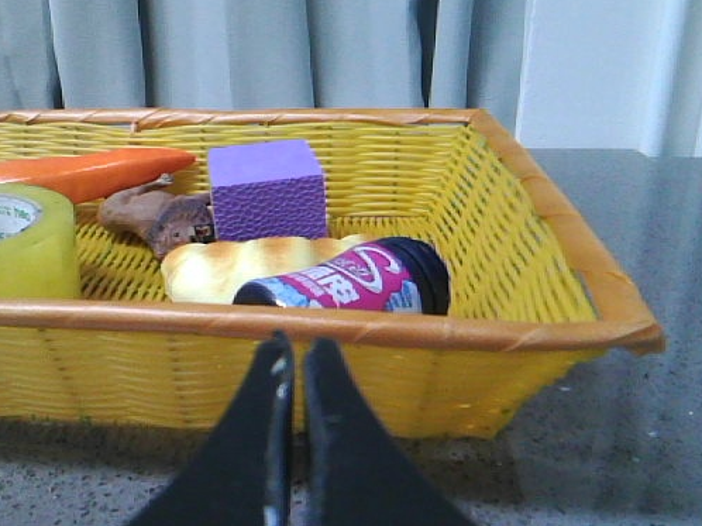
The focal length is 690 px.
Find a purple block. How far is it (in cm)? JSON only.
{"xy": [267, 184], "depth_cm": 35.3}
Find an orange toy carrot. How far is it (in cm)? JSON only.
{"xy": [97, 174], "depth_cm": 43.7}
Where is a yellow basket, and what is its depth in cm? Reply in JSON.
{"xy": [543, 301], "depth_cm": 25.1}
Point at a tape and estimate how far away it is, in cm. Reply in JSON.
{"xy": [3, 257], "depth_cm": 28.9}
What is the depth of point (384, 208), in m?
0.453
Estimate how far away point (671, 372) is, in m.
0.302
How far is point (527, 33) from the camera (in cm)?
62.8
